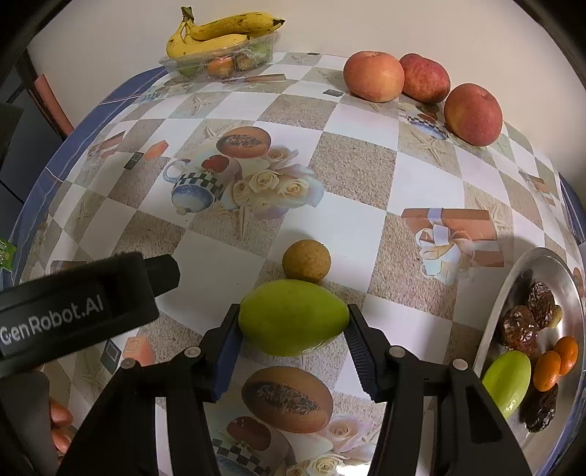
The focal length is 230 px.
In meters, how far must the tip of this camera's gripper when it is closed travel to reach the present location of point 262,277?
0.029

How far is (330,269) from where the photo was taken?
13.7cm

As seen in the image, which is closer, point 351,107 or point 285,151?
point 285,151

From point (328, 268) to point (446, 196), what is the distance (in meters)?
0.120

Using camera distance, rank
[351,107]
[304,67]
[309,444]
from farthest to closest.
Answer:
[304,67]
[351,107]
[309,444]

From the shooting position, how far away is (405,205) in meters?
0.148

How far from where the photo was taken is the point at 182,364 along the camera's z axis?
0.067 metres

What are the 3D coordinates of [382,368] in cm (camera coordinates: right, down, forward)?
(3.3, 4.3, 7.0)

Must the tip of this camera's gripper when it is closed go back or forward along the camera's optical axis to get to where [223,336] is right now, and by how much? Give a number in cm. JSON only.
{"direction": "back", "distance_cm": 4.2}

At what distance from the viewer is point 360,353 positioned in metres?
0.086

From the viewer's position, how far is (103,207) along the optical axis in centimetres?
17.3

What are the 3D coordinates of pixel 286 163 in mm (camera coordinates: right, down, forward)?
(-4, -70, 169)

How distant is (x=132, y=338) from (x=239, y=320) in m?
0.097

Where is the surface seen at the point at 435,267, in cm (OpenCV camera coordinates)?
(9.8, 1.0, 13.1)

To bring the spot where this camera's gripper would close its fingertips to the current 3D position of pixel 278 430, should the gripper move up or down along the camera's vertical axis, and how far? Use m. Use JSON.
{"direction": "down", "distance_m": 0.066}

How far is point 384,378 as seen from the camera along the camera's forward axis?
0.217ft

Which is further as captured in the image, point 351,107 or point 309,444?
point 351,107

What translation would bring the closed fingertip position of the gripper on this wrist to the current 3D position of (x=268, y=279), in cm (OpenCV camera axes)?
(-1.6, -1.9, 0.7)

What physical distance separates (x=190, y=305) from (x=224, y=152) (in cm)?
13.3

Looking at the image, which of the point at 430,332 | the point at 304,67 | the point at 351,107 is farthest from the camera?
the point at 304,67

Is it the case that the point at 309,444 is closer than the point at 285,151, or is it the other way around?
the point at 309,444

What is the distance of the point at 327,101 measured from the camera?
0.201 m

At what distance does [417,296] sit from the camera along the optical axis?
0.126 m

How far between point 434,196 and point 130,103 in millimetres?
500

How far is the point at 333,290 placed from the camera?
132 millimetres

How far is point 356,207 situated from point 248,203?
7.7 centimetres

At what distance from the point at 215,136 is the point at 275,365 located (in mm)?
201
